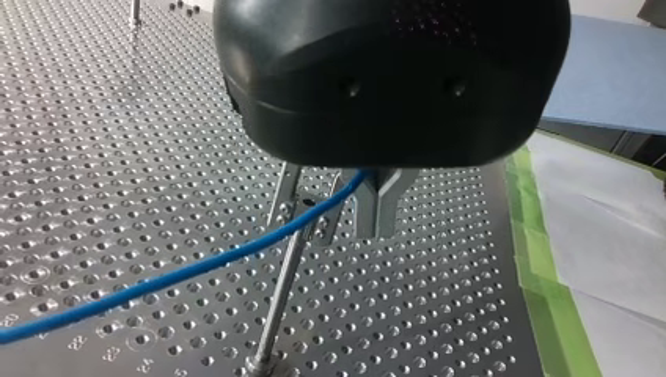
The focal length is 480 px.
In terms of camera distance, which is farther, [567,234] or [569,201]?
[569,201]

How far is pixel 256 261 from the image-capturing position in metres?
0.359

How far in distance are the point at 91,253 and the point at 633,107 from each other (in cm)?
88.2

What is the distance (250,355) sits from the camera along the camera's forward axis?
287 millimetres

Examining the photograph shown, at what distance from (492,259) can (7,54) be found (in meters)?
0.547

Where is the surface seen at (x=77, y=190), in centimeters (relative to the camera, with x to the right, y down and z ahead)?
(-20.1, -1.0, 36.9)

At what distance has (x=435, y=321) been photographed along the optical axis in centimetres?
36.1

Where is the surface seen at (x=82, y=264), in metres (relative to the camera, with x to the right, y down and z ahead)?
(-0.169, 0.041, 0.316)

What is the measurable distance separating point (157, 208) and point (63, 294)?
10.4cm

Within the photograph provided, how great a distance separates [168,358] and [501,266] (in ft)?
0.990

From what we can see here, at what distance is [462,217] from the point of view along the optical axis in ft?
1.629

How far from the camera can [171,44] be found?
2.160 feet

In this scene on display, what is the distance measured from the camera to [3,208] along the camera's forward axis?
334 millimetres

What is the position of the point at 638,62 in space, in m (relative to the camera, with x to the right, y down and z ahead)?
(0.598, -0.282, 0.953)

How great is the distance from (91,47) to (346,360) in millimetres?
499

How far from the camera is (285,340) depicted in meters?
0.308

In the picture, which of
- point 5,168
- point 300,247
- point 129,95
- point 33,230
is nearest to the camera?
point 300,247

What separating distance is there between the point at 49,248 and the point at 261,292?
5.58 inches

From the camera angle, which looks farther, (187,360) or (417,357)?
(417,357)

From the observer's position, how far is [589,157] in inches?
30.05

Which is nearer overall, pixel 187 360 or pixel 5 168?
pixel 187 360

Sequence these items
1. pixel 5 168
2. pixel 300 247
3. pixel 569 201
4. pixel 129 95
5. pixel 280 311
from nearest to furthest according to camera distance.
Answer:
pixel 300 247 < pixel 280 311 < pixel 5 168 < pixel 129 95 < pixel 569 201

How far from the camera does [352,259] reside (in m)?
0.395
